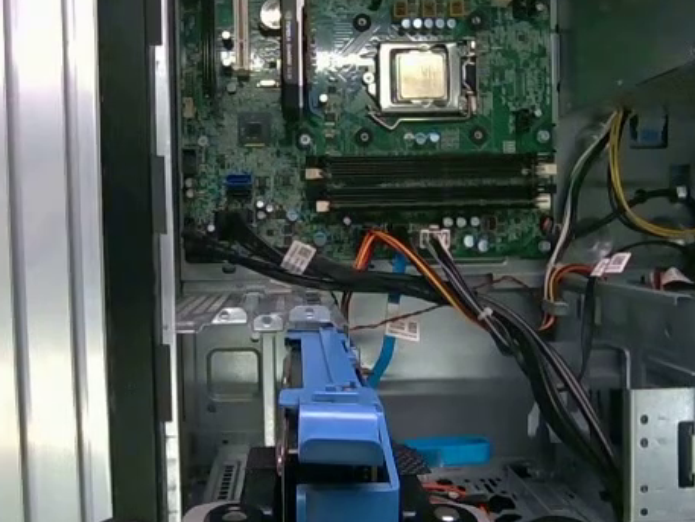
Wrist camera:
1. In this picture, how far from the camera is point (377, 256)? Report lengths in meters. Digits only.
0.376
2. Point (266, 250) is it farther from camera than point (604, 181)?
Nope
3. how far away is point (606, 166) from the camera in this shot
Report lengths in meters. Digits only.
0.420
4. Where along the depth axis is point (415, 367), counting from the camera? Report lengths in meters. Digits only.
0.427
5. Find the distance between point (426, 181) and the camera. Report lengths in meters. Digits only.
0.398
